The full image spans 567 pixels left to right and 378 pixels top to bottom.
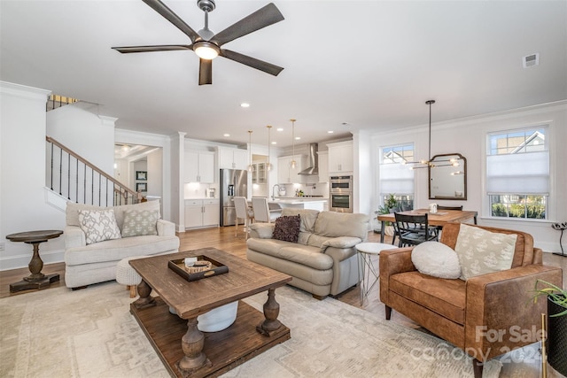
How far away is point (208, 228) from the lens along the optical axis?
24.5 feet

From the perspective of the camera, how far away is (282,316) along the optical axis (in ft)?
7.78

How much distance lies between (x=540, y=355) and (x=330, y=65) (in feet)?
10.4

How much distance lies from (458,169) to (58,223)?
7.56 m

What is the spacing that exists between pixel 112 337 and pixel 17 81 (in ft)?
12.7

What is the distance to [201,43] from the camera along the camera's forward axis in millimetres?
1912

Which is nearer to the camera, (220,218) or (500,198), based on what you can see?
(500,198)

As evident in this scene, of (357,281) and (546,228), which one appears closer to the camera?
(357,281)

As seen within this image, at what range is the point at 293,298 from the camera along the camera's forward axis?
2.76m

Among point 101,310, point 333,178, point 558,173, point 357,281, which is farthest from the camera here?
point 333,178

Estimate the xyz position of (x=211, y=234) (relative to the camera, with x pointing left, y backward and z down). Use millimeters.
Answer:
(1828, -6559, 1144)

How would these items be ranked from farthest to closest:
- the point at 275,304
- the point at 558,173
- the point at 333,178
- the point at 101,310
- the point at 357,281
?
the point at 333,178 > the point at 558,173 > the point at 357,281 > the point at 101,310 > the point at 275,304

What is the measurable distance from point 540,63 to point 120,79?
519cm

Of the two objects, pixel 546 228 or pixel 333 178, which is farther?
pixel 333 178

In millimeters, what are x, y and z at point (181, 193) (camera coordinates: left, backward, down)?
(2735, -6926, 118)

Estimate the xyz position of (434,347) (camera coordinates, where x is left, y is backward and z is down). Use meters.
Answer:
(-1.12, -1.92, 1.17)

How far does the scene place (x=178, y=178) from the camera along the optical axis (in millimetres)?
6941

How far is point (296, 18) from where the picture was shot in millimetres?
2227

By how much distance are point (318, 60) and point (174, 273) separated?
264 cm

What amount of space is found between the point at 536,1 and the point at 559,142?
3.78m

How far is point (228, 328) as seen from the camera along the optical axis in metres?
2.04

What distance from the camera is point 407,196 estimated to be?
6.46 m

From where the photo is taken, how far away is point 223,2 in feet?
6.70
